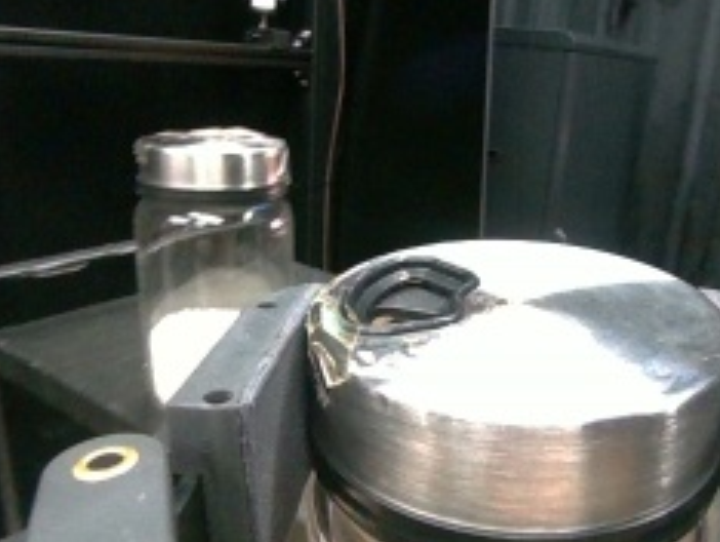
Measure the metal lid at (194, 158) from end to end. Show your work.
Real span ≈ 5.0 cm
Opposite edges: (136, 158), (287, 158)
Span in pixels = 287 − 136 = 151 px
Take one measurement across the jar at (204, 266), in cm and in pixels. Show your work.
Real span ≈ 5.4 cm
Opposite edges: (136, 266), (290, 266)
Span in pixels = 290 − 136 = 154 px
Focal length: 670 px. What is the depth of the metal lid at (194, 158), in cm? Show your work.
Depth = focal length × real span ÷ span in pixels = 670 × 5.0 ÷ 151 = 22.2 cm
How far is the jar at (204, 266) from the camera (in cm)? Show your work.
Depth = focal length × real span ÷ span in pixels = 670 × 5.4 ÷ 154 = 23.5 cm
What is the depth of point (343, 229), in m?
1.46
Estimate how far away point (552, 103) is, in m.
1.83
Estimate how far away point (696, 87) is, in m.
2.33
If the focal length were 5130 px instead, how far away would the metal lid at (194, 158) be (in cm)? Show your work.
Depth = focal length × real span ÷ span in pixels = 5130 × 5.0 ÷ 151 = 169.9 cm
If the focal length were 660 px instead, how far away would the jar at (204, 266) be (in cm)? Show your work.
Depth = focal length × real span ÷ span in pixels = 660 × 5.4 ÷ 154 = 23.1 cm
